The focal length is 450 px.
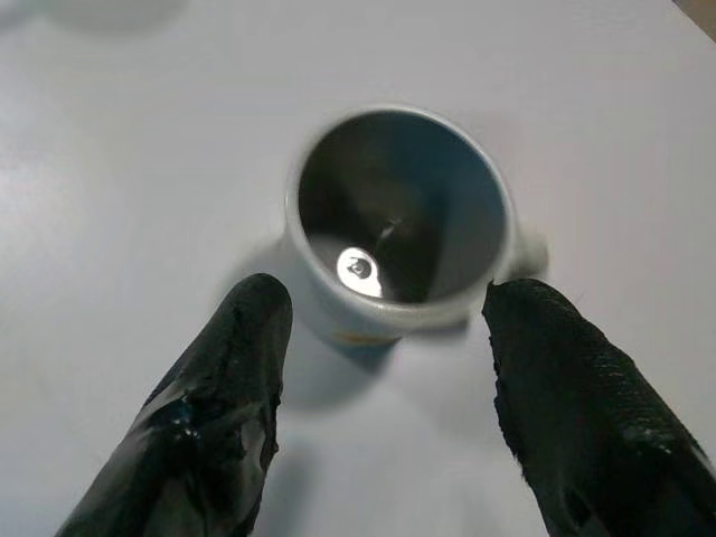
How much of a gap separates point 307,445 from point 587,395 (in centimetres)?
14.9

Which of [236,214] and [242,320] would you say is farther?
[236,214]

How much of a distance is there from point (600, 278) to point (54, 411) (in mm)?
265

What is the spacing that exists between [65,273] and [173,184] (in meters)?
0.060

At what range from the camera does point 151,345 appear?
190mm

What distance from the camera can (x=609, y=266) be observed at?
0.828ft

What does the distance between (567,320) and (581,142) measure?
241mm

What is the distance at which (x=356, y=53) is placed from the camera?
26.3 cm

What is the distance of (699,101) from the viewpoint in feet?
1.043

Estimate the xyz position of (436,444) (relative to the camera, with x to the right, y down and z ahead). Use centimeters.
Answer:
(3.4, 8.0, 20.1)

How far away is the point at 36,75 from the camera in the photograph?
21.8 centimetres

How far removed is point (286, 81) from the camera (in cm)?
24.6

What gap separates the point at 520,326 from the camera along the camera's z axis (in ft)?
0.275

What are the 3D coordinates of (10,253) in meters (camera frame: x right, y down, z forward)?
(-0.148, -0.005, 0.190)

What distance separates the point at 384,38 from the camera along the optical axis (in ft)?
0.889

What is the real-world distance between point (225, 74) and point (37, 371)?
0.542 ft

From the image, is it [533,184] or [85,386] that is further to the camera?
[533,184]

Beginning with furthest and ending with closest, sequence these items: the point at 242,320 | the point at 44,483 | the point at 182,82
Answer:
the point at 182,82
the point at 44,483
the point at 242,320

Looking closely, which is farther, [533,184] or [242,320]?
[533,184]

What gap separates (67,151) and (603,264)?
279 mm

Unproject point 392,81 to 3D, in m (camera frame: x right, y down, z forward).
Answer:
(0.018, -0.106, 0.262)

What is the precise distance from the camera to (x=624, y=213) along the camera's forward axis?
0.268 metres

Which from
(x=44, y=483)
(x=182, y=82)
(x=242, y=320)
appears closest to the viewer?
(x=242, y=320)
